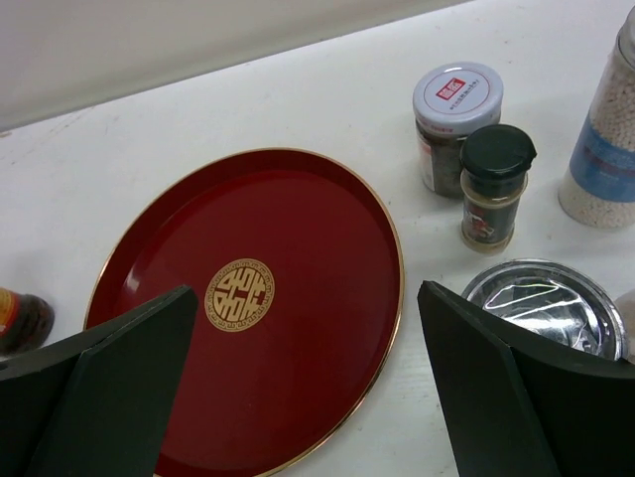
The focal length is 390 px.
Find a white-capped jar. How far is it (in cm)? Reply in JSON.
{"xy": [457, 98], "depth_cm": 27.1}
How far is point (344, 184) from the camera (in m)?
0.370
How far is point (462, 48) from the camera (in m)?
0.427
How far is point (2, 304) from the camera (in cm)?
36.9
